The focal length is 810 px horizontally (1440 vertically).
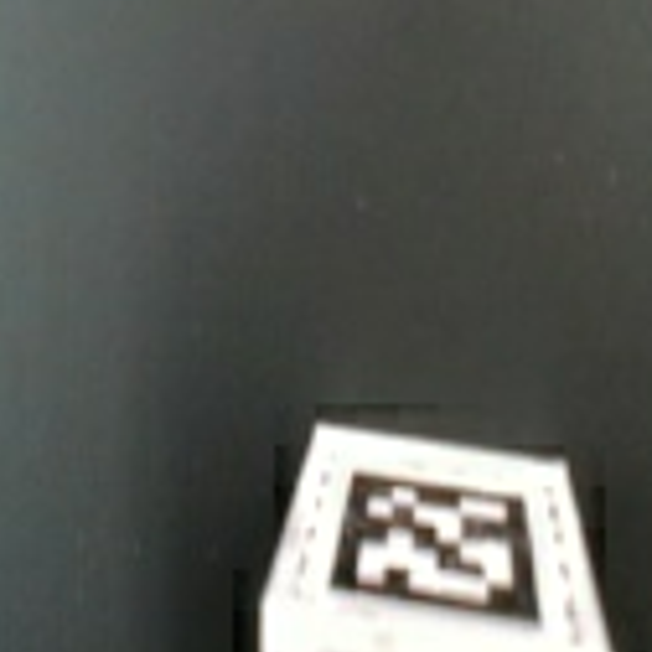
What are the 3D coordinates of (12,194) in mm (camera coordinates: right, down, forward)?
(-37, -9, 101)

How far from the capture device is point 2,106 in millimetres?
100

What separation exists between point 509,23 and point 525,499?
3.0 centimetres

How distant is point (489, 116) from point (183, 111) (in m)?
0.035

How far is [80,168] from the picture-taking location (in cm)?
9.9

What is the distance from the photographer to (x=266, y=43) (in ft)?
0.309

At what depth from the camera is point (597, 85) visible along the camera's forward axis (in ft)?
0.293

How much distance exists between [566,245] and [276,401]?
0.118 feet

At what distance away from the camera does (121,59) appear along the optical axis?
97 mm

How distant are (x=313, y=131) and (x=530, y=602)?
0.040 metres

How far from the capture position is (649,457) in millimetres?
94

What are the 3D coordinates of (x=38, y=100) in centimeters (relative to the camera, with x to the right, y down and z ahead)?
(-3.3, -1.5, 9.9)

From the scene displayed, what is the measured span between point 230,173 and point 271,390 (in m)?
0.015

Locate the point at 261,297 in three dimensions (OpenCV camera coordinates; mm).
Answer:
(-8, -2, 98)

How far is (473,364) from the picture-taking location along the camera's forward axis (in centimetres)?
9.6

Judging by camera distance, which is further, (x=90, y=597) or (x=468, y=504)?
(x=90, y=597)

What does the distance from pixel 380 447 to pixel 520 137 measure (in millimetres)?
26

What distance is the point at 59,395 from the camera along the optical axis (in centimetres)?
10.4

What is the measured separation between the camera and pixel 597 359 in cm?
9.3
